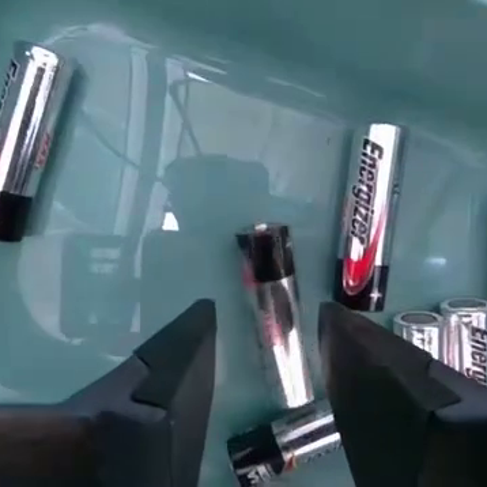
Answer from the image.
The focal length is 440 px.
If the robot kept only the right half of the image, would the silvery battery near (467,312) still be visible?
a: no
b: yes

b: yes

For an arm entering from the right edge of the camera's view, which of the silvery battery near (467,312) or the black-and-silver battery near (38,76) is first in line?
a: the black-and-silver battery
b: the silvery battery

b: the silvery battery

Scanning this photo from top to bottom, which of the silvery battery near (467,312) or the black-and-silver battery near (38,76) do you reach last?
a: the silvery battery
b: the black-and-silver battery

a: the silvery battery

